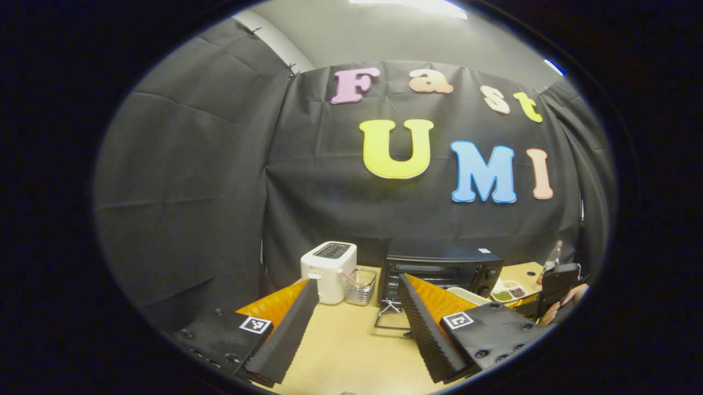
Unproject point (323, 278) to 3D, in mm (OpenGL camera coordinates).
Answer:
(-85, -256, -461)

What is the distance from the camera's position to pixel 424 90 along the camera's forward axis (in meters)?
0.734

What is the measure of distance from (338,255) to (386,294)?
21.0 centimetres

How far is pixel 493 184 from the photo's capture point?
2.111 feet

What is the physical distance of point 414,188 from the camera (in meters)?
0.749

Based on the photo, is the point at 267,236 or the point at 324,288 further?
the point at 267,236

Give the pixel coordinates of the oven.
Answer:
(439, 272)

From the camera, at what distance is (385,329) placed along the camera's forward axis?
34.0cm

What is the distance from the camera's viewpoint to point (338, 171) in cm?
82.6

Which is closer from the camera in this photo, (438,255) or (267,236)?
(438,255)

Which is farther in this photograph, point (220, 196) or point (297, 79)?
point (297, 79)

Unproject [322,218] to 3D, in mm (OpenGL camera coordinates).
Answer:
(-151, -94, -860)

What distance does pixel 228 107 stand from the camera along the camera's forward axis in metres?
0.567

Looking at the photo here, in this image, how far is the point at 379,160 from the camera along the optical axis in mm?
779

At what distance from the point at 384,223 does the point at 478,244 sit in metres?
0.429

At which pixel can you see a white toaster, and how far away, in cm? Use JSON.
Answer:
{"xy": [328, 269], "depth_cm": 45.8}

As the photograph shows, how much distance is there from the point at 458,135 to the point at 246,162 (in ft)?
3.397

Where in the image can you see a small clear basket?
(363, 285)

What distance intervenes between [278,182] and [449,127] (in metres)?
0.944

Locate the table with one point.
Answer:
(351,351)

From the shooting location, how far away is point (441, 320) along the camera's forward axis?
0.210 feet
